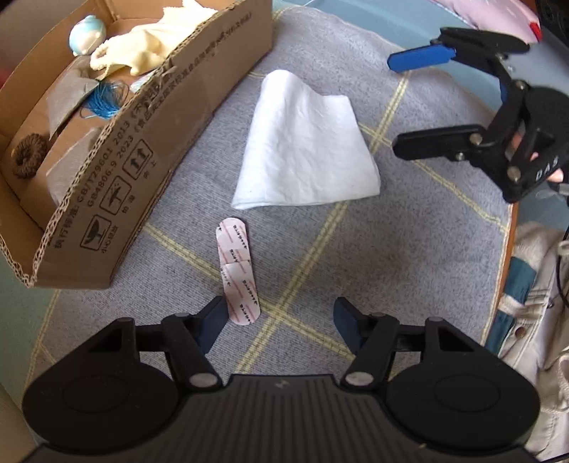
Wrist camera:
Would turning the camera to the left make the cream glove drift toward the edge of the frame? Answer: no
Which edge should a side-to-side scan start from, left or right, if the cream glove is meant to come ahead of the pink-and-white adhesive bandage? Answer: left
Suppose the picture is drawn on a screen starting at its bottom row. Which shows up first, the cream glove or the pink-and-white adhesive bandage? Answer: the pink-and-white adhesive bandage
